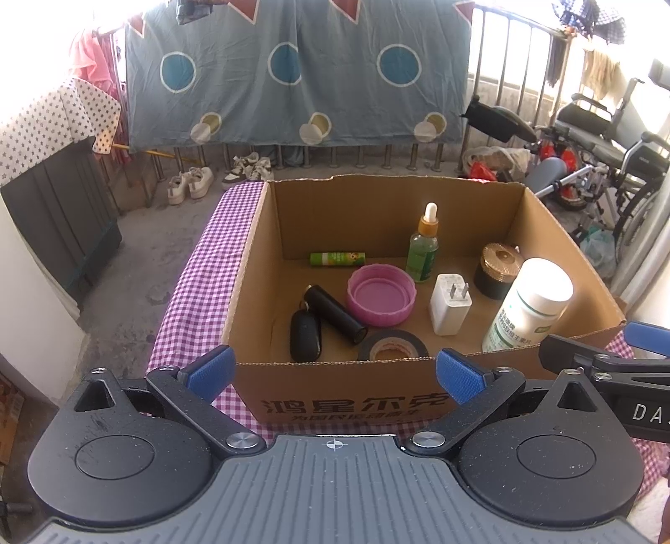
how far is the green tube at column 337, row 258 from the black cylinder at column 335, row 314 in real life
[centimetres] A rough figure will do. 8 cm
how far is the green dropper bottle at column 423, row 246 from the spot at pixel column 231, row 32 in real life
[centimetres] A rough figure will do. 138 cm
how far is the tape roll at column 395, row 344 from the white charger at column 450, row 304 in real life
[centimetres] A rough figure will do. 6 cm
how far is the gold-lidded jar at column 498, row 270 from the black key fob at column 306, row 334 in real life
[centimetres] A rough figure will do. 21 cm
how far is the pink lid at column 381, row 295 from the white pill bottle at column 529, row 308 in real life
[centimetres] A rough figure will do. 15 cm
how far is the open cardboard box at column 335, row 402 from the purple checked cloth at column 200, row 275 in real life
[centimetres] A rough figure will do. 24 cm
